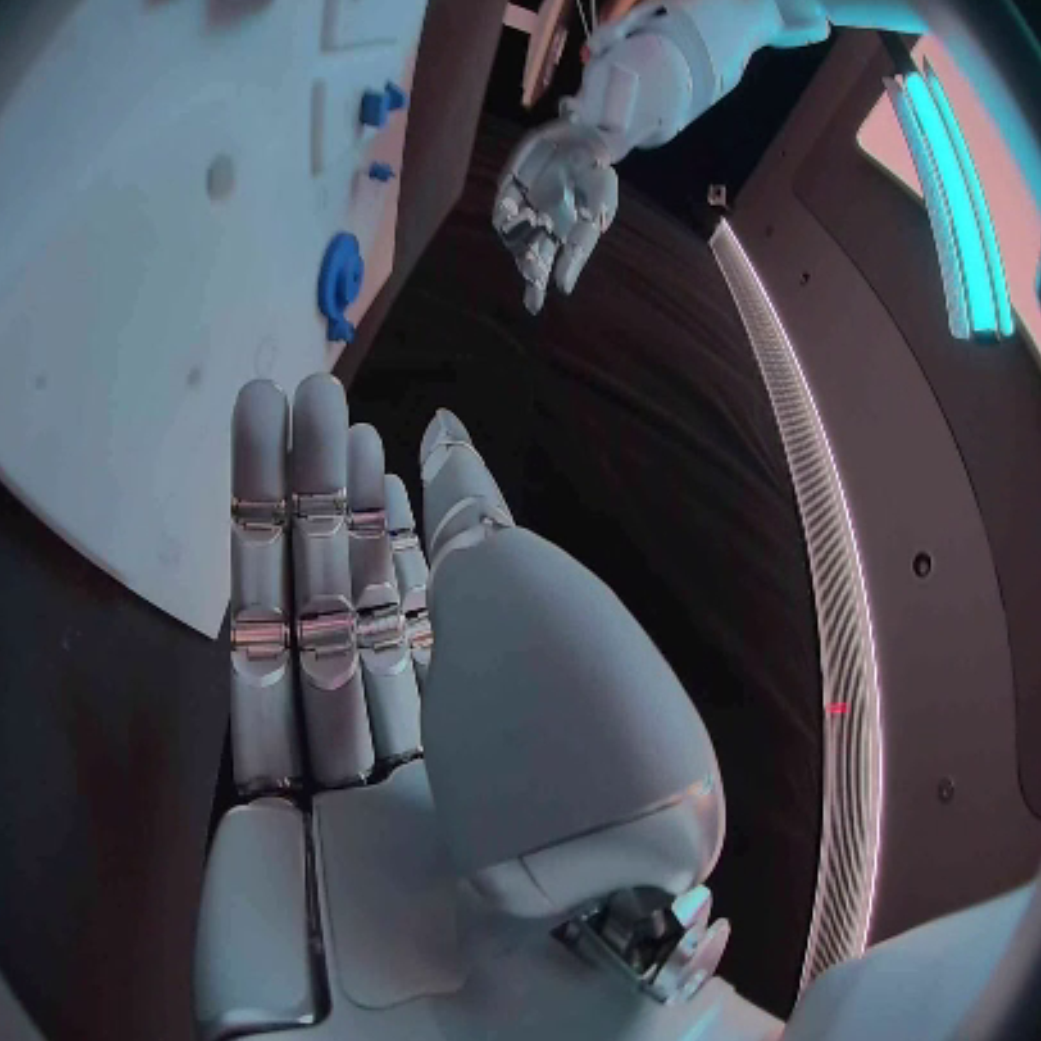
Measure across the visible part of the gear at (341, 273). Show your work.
Real size ≈ 7.6 cm
Edges: (341, 234), (341, 339)
Size in pixels = 339 - 234 = 105 px
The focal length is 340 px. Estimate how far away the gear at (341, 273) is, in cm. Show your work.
Distance from the camera = focal length * real size / size in pixels = 340 * 7.6 / 105 = 24.6 cm
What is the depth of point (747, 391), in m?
1.451
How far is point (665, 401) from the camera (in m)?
1.171
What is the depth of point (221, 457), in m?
0.177
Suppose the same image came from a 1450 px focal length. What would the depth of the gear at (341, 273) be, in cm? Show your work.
Distance from the camera = focal length * real size / size in pixels = 1450 * 7.6 / 105 = 105.0 cm
